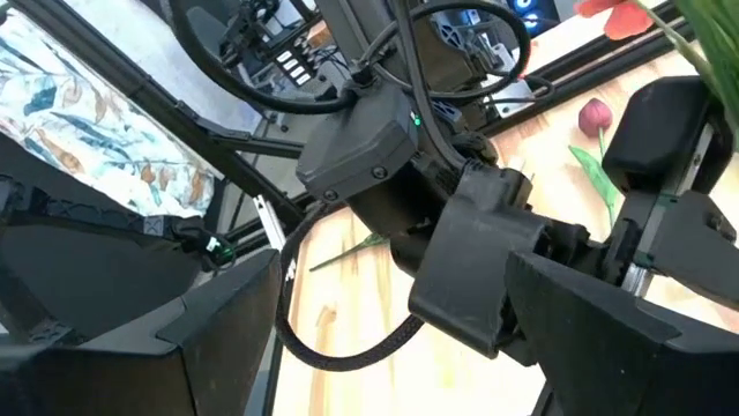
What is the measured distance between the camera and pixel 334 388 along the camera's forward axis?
18.24 inches

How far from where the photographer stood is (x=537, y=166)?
1.559 feet

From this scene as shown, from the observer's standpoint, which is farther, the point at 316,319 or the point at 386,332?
the point at 316,319

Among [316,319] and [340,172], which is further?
[316,319]

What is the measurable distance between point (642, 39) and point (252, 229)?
74.3cm

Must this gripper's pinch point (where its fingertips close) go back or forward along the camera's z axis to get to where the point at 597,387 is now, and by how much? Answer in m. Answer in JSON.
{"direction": "back", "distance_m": 0.037}

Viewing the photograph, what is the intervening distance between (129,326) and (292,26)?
1.81 metres

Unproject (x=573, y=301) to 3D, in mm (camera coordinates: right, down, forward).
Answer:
(43, 20, 78)

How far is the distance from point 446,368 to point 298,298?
0.29 meters

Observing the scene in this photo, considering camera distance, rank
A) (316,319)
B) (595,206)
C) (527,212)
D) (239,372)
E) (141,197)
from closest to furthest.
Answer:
(239,372)
(527,212)
(595,206)
(316,319)
(141,197)

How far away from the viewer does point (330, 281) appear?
0.58 meters

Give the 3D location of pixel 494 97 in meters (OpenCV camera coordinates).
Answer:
(0.191, -0.157, 0.553)

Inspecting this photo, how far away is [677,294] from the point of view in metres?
0.31

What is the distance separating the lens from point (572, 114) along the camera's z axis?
1.611 feet

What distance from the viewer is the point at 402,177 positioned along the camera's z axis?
6.80 inches

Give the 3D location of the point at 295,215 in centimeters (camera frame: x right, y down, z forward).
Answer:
(-13.3, 2.2, 69.9)

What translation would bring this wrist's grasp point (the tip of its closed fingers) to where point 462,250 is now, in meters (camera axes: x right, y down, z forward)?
(0.020, -0.004, 0.010)

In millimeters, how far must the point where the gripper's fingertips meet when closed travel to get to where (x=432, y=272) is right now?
20

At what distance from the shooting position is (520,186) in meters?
0.12

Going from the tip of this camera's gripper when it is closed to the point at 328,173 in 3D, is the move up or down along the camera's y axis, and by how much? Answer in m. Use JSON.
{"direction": "up", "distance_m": 0.032}

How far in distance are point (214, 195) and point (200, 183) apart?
14.6 cm

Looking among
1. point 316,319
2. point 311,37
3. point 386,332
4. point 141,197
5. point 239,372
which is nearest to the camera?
point 239,372

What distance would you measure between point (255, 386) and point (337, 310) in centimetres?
16.6

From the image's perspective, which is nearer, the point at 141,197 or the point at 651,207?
the point at 651,207

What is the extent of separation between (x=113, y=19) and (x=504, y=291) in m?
3.74

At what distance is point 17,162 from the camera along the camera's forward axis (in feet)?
6.57

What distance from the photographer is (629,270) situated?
138mm
